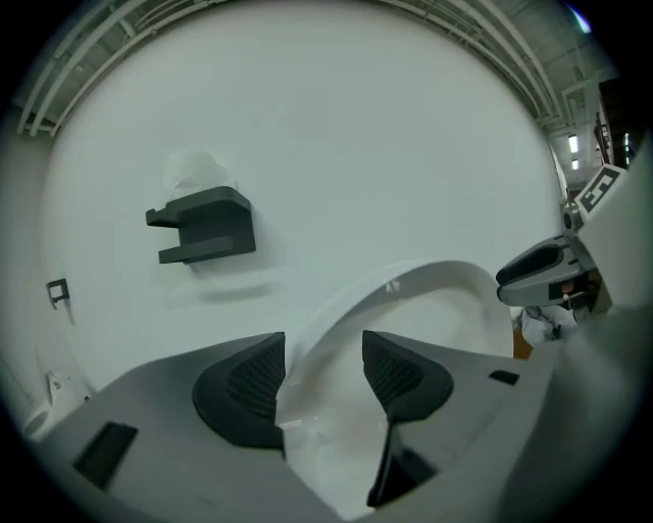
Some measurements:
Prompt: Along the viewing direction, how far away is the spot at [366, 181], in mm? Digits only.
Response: 287

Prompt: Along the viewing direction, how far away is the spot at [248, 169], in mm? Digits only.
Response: 254

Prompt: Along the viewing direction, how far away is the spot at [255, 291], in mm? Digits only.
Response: 281

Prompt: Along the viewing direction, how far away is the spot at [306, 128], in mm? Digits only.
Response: 259

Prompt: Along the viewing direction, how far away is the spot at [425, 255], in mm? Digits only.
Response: 324

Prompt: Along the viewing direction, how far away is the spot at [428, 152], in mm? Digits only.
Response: 299

